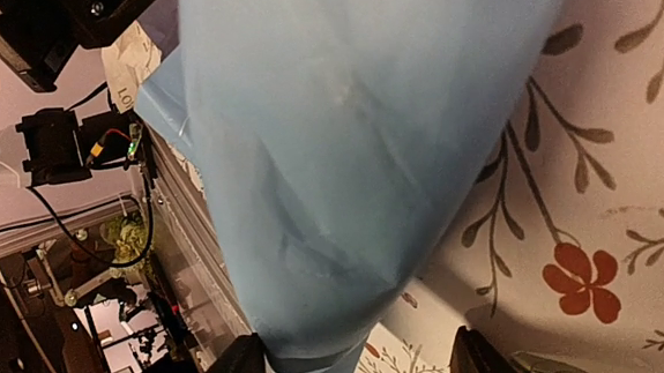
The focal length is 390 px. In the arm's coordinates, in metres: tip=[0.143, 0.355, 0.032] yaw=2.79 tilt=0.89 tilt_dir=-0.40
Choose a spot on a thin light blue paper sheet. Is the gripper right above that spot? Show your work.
Thin light blue paper sheet: pixel (368, 17)
Going straight down, the gripper lands at: (357, 352)
Offset right in the picture ≈ 0.002 m
Offset up in the picture ≈ 0.081 m
Picture right, in the arm's axes = (cos(yaw), sin(yaw)) = (cos(2.79), sin(2.79)) = (-0.939, 0.344)
Picture up, in the arm's axes = (-sin(yaw), cos(yaw)) = (-0.344, -0.939)
Move = offset right × picture right + offset up × picture up = 0.002 × (-0.939, 0.344) + 0.081 × (-0.344, -0.939) = (-0.030, -0.075) m
New position = tip + move = (0.143, 0.355) + (-0.030, -0.075) = (0.113, 0.280) m
Distance to move = √((-0.030)² + (-0.075)²) = 0.081 m
Lined up (within 0.02 m)? 0.081 ≥ 0.02, so no
